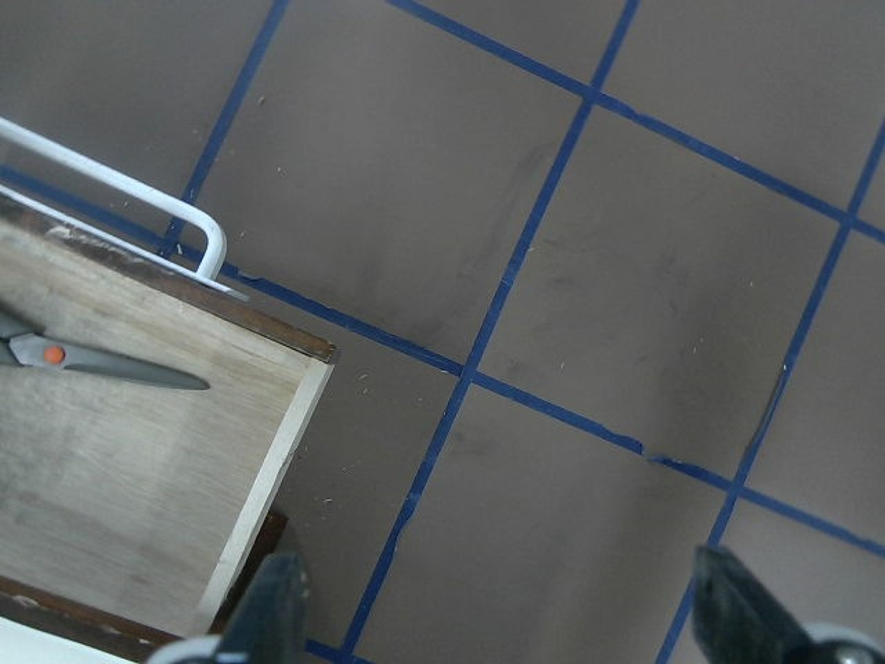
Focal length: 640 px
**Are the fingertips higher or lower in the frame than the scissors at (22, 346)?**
Lower.

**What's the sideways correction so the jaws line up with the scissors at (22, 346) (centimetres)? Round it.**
left 24

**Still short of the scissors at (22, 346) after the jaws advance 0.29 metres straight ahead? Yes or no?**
No.

